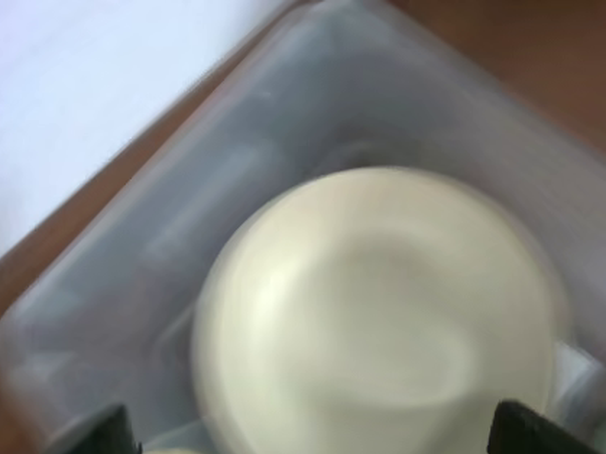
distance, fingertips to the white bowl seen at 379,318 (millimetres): 226
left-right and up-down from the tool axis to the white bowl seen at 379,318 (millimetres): right by 41, then down by 102
